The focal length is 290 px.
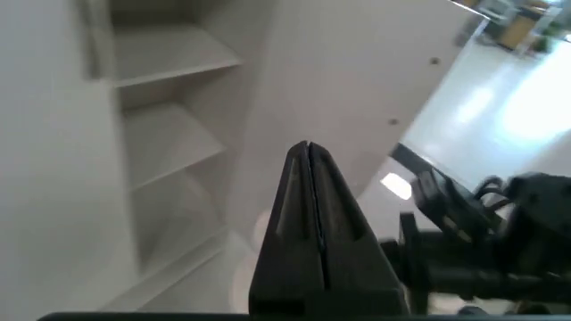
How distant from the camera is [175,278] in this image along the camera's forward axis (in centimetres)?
66.6

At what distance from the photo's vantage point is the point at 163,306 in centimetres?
61.7
